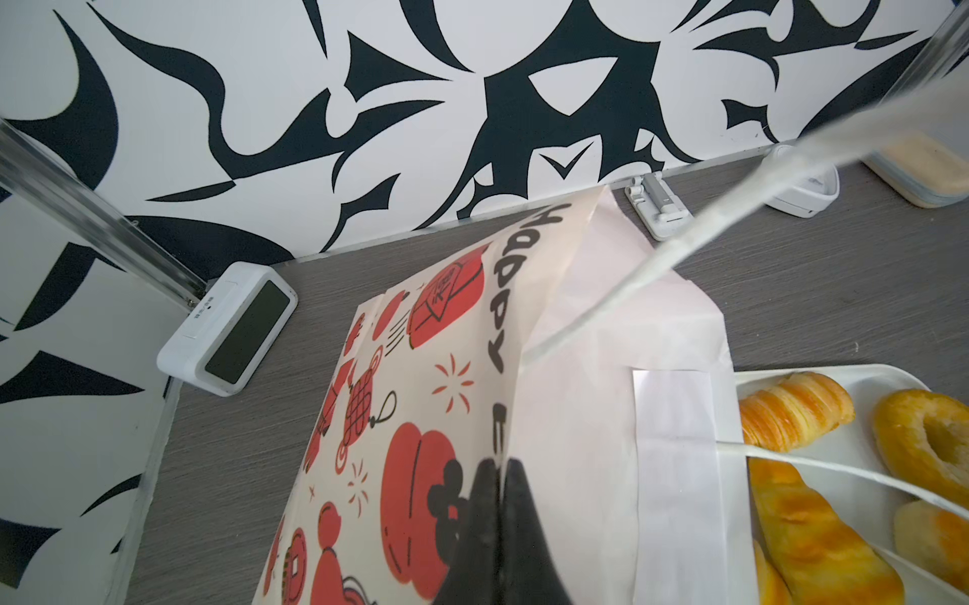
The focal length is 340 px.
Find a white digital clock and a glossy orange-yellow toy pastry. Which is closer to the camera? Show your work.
White digital clock: at (213, 354), depth ≈ 35.1 cm
Glossy orange-yellow toy pastry: at (832, 570), depth ≈ 23.1 cm
Compare the depths: 23.1 < 35.1
Answer: glossy orange-yellow toy pastry
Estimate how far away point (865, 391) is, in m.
0.350
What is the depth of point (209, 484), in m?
0.344
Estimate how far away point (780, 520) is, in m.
0.260
